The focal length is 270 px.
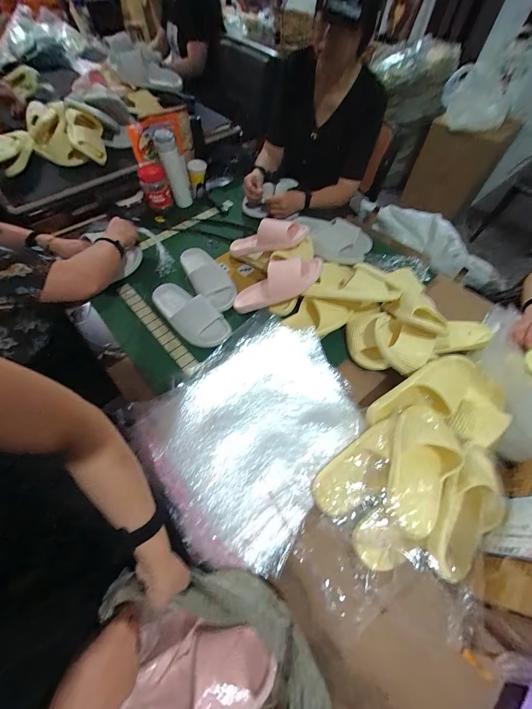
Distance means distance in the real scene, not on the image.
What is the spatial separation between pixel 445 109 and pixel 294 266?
2.05 meters

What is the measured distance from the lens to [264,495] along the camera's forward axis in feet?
1.69

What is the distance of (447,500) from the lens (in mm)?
453

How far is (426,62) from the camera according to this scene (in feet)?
5.66

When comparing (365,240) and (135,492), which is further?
(365,240)

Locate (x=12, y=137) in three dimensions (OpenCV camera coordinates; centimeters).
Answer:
(-81.5, -69.5, 86.5)

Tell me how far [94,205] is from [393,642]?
1.35m

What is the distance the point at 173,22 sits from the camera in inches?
51.90

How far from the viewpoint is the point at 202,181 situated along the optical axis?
3.289 ft

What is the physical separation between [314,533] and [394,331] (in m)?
0.44

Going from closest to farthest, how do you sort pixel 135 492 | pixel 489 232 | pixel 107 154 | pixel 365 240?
1. pixel 135 492
2. pixel 365 240
3. pixel 107 154
4. pixel 489 232

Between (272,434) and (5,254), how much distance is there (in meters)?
0.64

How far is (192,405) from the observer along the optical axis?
57.3cm

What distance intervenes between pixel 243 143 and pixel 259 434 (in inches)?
48.88

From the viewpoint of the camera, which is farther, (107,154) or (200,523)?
(107,154)

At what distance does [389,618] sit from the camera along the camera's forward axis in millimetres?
434

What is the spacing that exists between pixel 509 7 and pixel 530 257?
1212mm

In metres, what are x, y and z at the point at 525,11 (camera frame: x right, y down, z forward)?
(1.323, -1.750, 1.388)

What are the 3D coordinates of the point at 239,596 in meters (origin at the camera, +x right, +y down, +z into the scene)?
(-0.042, 0.388, 0.429)

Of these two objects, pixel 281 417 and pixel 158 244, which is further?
pixel 158 244

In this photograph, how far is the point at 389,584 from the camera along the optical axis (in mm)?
448

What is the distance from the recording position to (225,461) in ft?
1.77

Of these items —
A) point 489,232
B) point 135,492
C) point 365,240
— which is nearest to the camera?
point 135,492
